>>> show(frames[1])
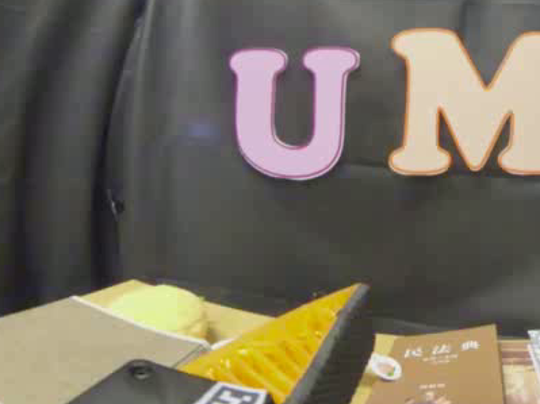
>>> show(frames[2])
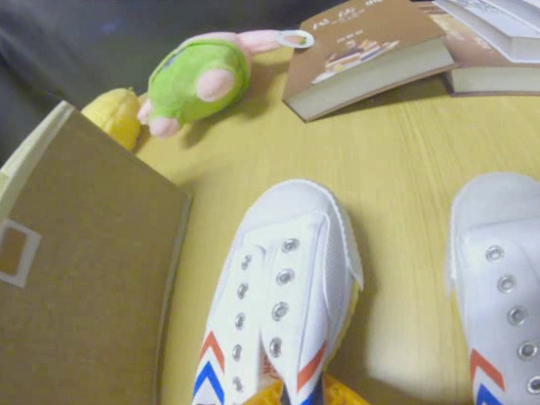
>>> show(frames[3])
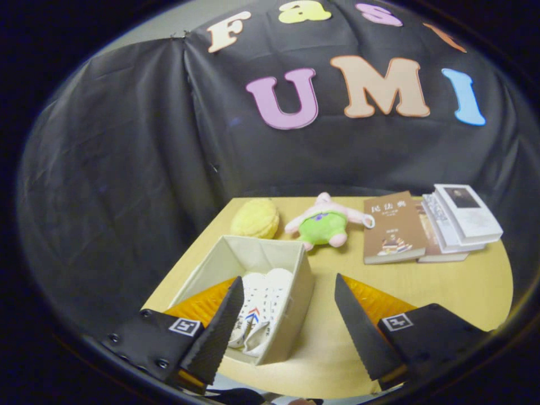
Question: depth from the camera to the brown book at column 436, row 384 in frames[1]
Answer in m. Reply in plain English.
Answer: Estimated at 0.50 m.

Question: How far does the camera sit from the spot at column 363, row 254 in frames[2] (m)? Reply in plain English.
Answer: Looks like 0.21 m.

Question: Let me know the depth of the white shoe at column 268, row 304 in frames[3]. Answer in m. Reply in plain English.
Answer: About 0.37 m from the camera.

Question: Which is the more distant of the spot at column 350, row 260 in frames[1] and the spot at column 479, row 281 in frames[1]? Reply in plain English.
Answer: Probably the spot at column 350, row 260 in frames[1].

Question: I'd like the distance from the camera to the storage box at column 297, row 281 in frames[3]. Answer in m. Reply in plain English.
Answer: Looks like 0.29 m.

